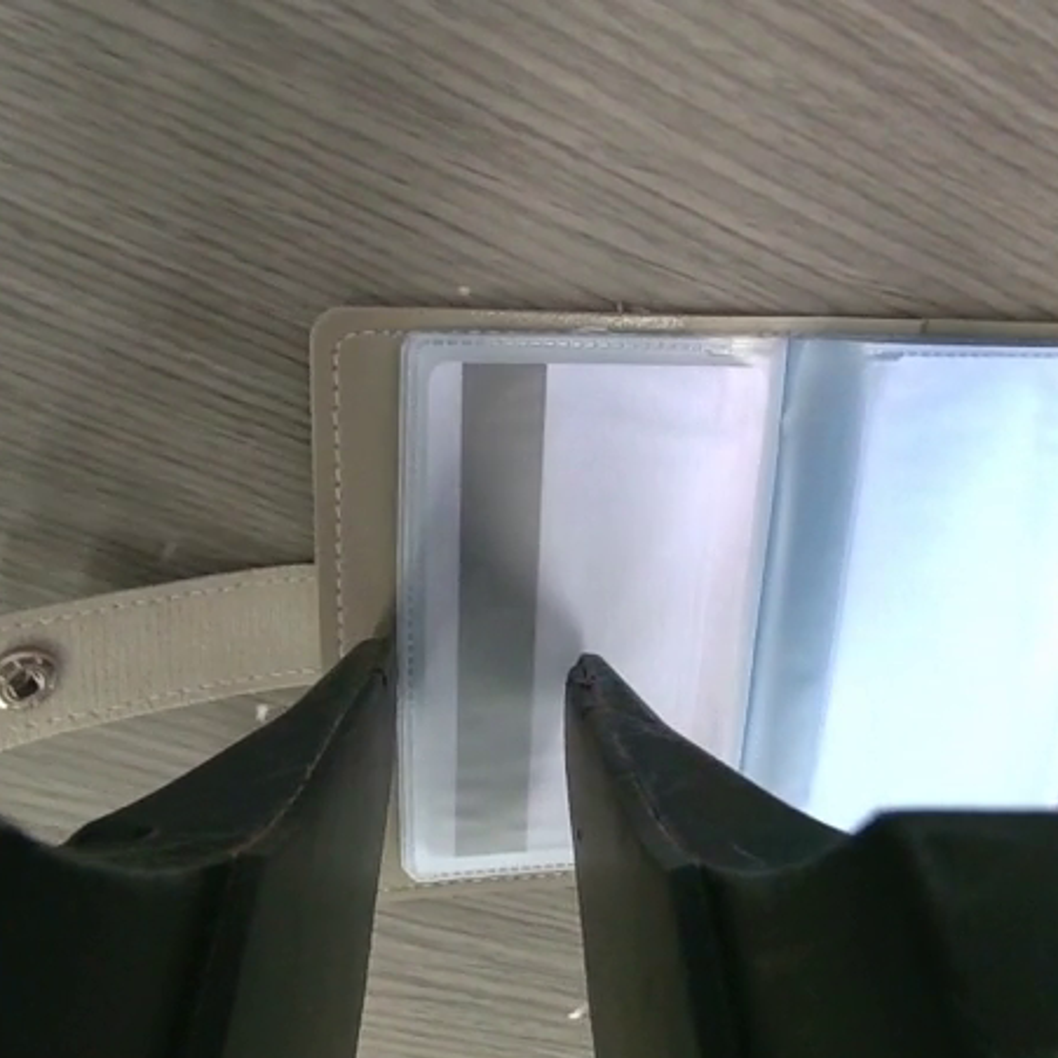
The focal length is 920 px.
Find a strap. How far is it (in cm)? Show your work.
Pixel: (34, 674)
Opposite edges: (109, 597), (134, 714)
Apparent span = √((134 − 109)² + (714 − 597)²) = 120 px
Real span ≈ 2.1 cm
Distance from the camera = focal length × real span / apparent span = 920 × 2.1 / 120 = 16.1 cm
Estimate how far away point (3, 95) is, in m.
0.124
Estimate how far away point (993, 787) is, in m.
0.188
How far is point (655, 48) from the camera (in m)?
0.137
